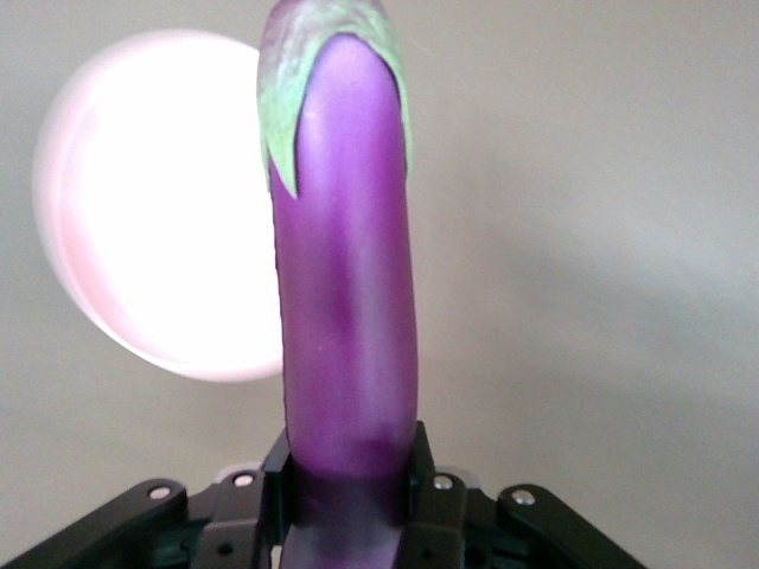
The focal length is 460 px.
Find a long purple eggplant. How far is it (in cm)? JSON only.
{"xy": [336, 141], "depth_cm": 10.2}
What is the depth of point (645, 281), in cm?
27.7
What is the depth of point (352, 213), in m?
0.106
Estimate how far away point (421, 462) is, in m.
0.130
